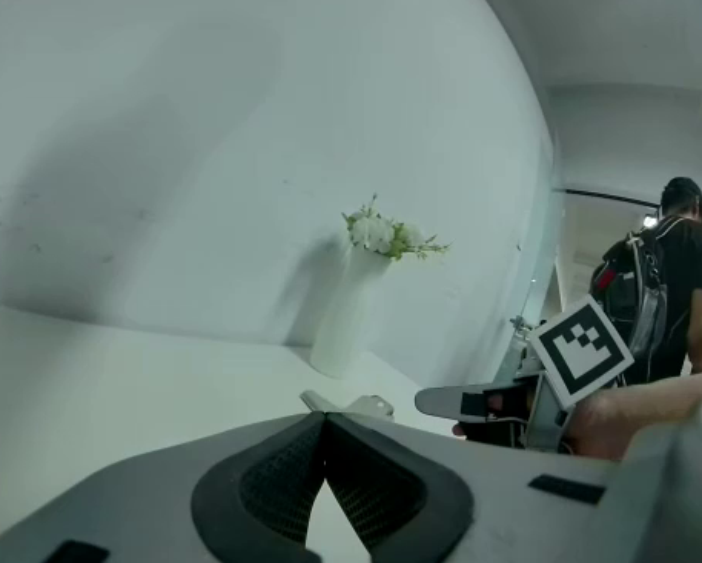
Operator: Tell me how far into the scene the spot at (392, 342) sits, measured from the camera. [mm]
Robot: I'd estimate 687 mm.
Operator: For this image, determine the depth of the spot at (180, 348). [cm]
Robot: 29.9 cm, roughly.
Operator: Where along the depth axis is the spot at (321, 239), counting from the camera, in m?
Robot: The depth is 0.475 m.
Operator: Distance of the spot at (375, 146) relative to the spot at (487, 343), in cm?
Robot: I get 124.1 cm.
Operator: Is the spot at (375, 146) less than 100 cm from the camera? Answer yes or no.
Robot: Yes.
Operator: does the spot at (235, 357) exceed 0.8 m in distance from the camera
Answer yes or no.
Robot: No.
